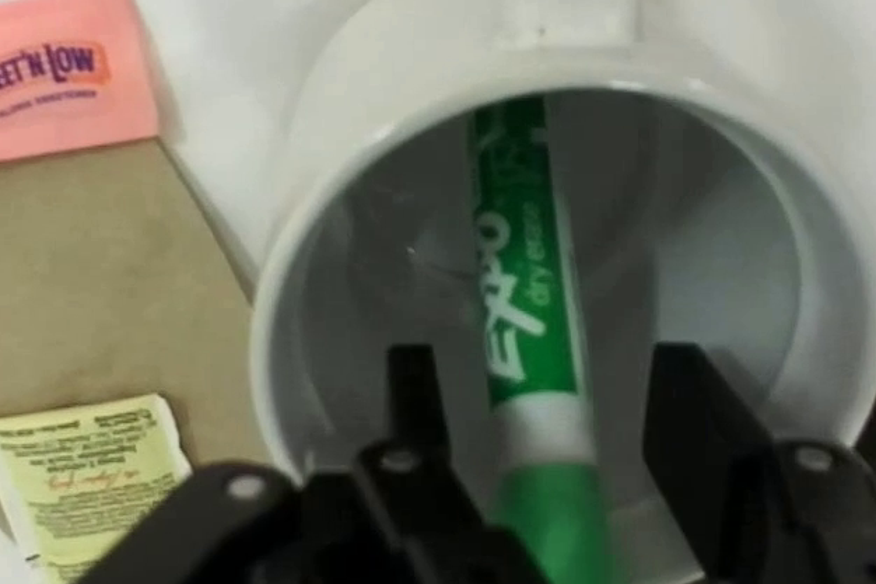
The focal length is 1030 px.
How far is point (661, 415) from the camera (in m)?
0.162
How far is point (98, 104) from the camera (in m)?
0.236
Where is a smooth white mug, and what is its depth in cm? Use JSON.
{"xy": [729, 263], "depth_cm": 18.5}
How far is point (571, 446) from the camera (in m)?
0.161
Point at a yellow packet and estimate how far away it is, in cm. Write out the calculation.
Position in the image: (88, 462)
Endpoints: (4, 512), (178, 441)
Size in pixels = √((178 - 4)² + (512 - 441)²) = 188 px
Actual size ≈ 5.5 cm
Distance from the camera = focal length · actual size / size in pixels = 1030 · 5.5 / 188 = 30.1 cm
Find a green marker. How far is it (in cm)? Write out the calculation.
Position in the image: (549, 495)
Endpoints: (487, 377), (582, 362)
Size in pixels = √((582 - 487)² + (377 - 362)²) = 96 px
Actual size ≈ 1.6 cm
Distance from the camera = focal length · actual size / size in pixels = 1030 · 1.6 / 96 = 17.2 cm
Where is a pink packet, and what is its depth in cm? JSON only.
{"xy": [14, 77], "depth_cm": 23.3}
